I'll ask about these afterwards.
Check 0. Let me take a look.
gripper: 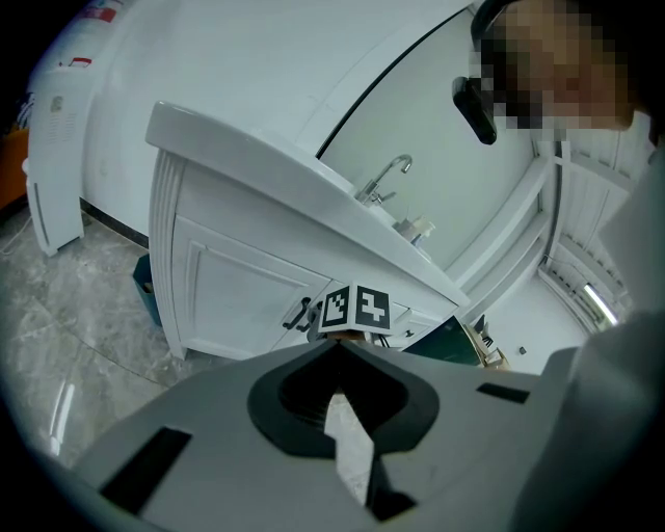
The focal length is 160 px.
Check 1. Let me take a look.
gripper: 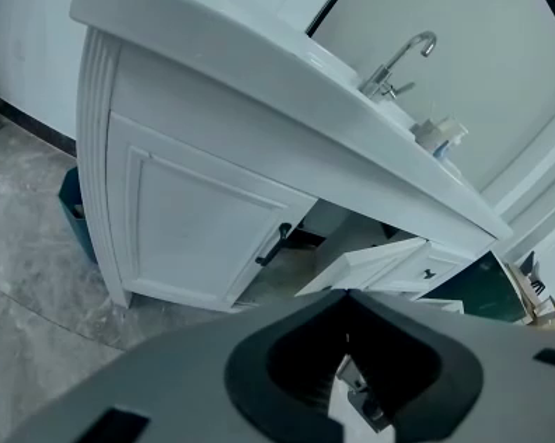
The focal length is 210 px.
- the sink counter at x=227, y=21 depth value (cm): 12
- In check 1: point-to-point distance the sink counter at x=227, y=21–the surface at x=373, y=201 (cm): 29
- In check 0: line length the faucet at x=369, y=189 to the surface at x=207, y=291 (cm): 65
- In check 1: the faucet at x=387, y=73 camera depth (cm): 46
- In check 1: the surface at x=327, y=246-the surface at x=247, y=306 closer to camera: surface at x=247, y=306
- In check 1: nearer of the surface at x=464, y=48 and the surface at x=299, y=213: surface at x=299, y=213
